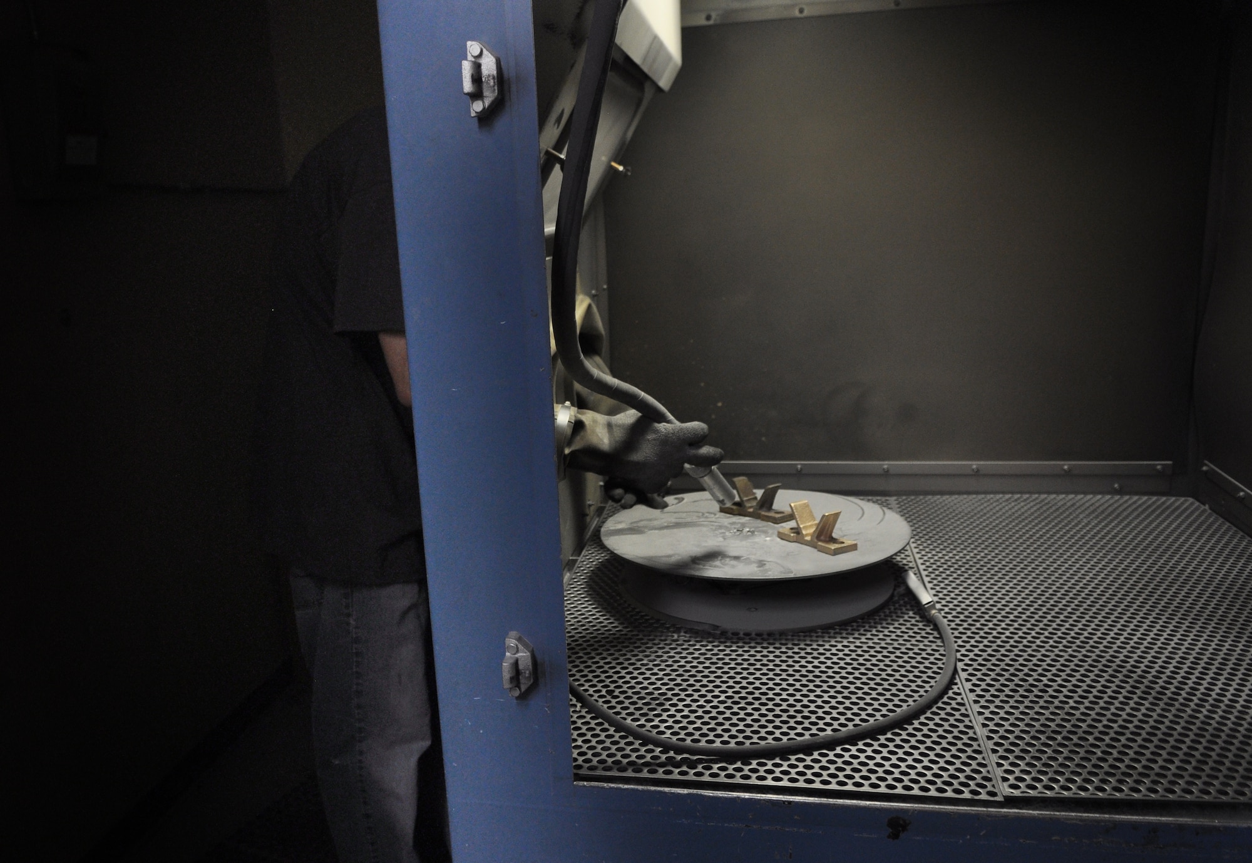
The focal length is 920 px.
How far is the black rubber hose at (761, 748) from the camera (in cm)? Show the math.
Edges: (588, 709), (953, 639)
Actual size ≈ 36.0 cm
Size in the image = sqrt((953 - 588)^2 + (709 - 639)^2) = 372 px
Distance = focal length * actual size / size in the image = 920 * 36.0 / 372 = 89.0 cm
